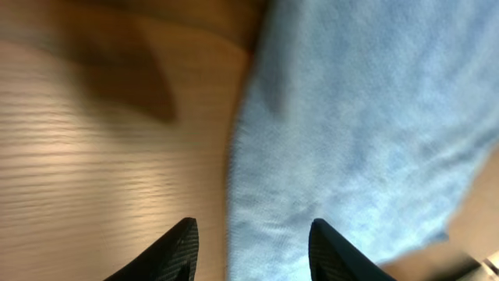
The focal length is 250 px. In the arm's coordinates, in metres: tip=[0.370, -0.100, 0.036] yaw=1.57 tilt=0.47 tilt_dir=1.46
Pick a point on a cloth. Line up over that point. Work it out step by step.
Cloth: pixel (366, 135)
Going straight down, the gripper lands at: (209, 167)
Error right in the image ≈ 0.109 m
Error up in the image ≈ -0.003 m
Image right, in the arm's axes = (cos(yaw), sin(yaw)) = (cos(1.57), sin(1.57)) = (0.001, 1.000)
Image up, in the arm's axes = (-sin(yaw), cos(yaw)) = (-1.000, 0.001)
Move = error right × image right + error up × image up = 0.109 × (0.001, 1.000) + (-0.003) × (-1.000, 0.001) = (0.003, 0.109) m
New position = tip + move = (0.370, -0.100) + (0.003, 0.109) = (0.373, 0.009) m
Length of the move = √(0.003² + 0.109²) = 0.109 m
Lined up already (within 0.02 m)? 0.109 ≥ 0.02, so no
